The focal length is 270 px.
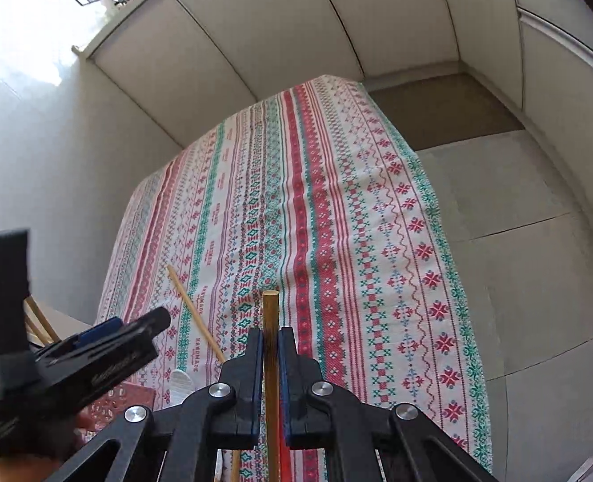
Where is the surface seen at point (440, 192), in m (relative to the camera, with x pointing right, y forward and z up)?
(0.362, 0.612, 0.128)

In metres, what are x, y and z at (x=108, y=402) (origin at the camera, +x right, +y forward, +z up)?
(-0.209, 0.212, -0.179)

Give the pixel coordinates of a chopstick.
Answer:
[270,389]

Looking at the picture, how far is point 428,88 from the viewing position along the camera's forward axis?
82.2cm

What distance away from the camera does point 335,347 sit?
0.23 meters

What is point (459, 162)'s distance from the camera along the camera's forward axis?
2.056ft

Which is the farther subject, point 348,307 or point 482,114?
point 482,114

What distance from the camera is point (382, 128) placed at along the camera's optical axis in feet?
1.14

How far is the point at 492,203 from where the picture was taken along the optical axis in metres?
0.53

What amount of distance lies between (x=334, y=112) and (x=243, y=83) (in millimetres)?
630

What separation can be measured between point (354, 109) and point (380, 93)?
0.68 m

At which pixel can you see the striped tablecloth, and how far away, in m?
[369, 278], 0.248 m

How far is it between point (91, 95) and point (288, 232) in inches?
35.80

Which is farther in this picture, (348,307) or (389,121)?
(389,121)

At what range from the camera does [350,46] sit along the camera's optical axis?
0.75 m

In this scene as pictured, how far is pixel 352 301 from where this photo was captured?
241mm

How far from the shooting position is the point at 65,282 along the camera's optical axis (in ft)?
1.59

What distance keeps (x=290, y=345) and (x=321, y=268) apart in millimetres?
172

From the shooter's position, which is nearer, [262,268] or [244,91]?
[262,268]
